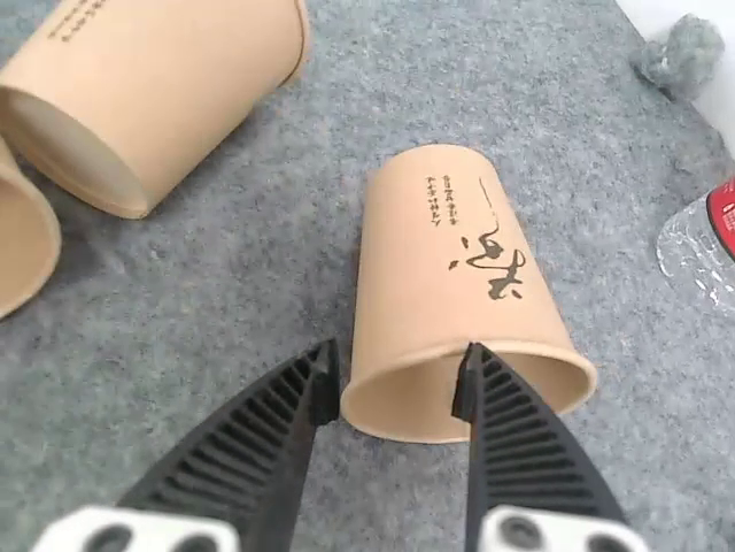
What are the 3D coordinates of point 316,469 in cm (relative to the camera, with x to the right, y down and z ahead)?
(-2.0, 6.3, 17.0)

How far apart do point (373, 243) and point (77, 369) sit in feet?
0.334

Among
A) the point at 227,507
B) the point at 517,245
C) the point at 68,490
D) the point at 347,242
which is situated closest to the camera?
the point at 227,507

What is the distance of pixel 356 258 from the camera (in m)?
0.215

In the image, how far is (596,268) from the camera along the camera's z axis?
26.8 centimetres

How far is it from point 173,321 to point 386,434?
0.081 metres

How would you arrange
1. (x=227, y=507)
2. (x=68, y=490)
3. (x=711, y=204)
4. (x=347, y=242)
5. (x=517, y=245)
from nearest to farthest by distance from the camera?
(x=227, y=507) → (x=68, y=490) → (x=517, y=245) → (x=347, y=242) → (x=711, y=204)

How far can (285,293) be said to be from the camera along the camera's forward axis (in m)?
0.195

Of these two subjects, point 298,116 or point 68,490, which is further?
point 298,116

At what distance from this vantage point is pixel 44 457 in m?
0.144

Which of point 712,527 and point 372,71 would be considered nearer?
point 712,527

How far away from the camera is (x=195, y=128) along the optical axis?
174mm

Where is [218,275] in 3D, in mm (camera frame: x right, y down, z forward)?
(-58, -1, 189)

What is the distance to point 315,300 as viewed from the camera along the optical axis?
199 millimetres

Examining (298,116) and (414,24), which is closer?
(298,116)

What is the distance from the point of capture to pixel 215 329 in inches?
7.05

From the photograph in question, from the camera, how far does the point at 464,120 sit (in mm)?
290

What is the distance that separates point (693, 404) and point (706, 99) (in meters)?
0.268

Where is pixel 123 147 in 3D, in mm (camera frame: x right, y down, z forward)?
(-74, -38, 152)

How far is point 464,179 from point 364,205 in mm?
54

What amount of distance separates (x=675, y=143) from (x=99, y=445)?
1.266ft

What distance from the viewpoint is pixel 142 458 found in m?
0.153

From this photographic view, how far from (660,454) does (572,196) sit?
5.46 inches
